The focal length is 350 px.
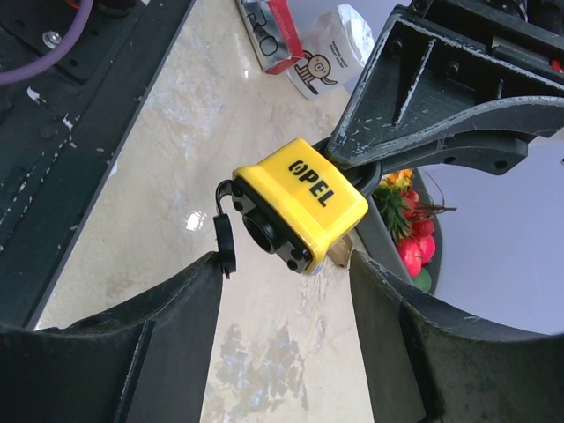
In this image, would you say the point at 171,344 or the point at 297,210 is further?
the point at 297,210

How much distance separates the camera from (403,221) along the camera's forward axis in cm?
61.0

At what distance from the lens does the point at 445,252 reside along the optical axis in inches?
31.74

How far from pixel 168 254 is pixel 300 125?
0.31 m

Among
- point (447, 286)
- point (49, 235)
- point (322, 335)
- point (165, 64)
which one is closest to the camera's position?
point (49, 235)

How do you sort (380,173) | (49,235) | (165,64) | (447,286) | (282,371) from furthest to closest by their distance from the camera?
(447,286) → (282,371) → (165,64) → (49,235) → (380,173)

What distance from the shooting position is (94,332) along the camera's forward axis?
0.06 metres

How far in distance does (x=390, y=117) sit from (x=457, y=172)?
2.677 feet

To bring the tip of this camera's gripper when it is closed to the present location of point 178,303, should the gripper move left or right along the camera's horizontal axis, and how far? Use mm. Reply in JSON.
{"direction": "left", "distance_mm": 27}

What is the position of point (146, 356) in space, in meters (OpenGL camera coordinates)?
(-0.028, -0.028, -0.069)

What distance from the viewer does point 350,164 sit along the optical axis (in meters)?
0.15

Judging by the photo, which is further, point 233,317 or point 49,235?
point 233,317

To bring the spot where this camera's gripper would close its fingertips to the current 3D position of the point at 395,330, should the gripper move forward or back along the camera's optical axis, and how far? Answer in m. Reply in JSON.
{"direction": "back", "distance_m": 0.062}

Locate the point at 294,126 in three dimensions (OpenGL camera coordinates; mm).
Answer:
(9, 140, -536)

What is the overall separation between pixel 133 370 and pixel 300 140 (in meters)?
0.11

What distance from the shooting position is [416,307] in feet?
0.28

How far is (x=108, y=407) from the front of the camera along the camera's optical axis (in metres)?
0.06

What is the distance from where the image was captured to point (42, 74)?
274 millimetres

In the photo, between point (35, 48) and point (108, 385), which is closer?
point (108, 385)

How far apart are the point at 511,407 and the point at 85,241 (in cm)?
30.5

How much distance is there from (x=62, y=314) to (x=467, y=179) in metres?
0.87

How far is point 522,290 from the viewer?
26.43 inches

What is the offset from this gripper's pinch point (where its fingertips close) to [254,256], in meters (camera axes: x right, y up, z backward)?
(-0.041, -0.030, -0.273)

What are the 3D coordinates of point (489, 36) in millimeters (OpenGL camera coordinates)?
(98, 88, -167)

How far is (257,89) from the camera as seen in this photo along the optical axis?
19.03 inches

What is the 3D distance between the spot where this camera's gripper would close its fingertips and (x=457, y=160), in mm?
118

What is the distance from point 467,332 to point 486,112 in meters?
0.13
